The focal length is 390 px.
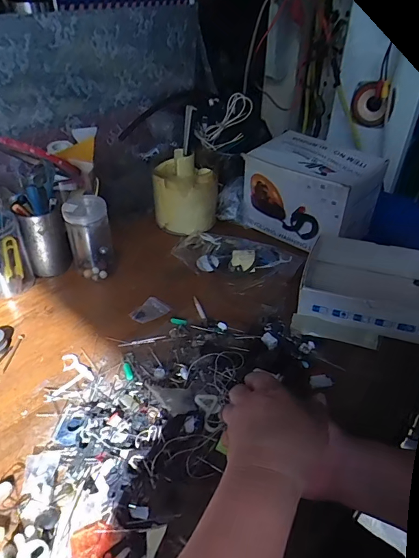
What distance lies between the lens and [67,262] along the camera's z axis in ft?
2.092

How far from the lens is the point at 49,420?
441 millimetres

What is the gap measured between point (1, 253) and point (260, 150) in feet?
1.467

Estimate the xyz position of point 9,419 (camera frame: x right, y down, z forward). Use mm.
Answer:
(-227, 159, 444)

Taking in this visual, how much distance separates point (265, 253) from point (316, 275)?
9.5cm

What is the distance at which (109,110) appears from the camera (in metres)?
0.795

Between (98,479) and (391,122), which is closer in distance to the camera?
(98,479)

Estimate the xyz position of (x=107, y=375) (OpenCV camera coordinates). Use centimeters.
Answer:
(-12.7, 12.0, 49.1)

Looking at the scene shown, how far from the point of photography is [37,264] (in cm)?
63.0

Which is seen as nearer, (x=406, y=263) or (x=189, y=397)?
(x=189, y=397)

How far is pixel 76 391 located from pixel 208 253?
0.318 meters

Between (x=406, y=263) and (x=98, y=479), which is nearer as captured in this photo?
(x=98, y=479)

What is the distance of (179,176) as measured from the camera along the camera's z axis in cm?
67.9

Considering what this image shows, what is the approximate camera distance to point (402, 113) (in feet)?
2.170

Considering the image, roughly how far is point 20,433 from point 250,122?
61.2 cm

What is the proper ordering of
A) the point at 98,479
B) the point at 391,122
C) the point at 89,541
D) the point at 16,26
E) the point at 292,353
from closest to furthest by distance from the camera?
1. the point at 89,541
2. the point at 98,479
3. the point at 292,353
4. the point at 16,26
5. the point at 391,122

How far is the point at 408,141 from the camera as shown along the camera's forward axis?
71.4 cm

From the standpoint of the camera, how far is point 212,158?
0.761 metres

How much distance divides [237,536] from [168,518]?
183 millimetres

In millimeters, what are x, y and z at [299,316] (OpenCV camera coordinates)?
(131, 54, 572)

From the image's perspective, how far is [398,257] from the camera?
63.3 centimetres

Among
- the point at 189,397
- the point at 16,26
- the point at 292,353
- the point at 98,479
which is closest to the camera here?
the point at 98,479

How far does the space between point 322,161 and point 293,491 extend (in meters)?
0.566
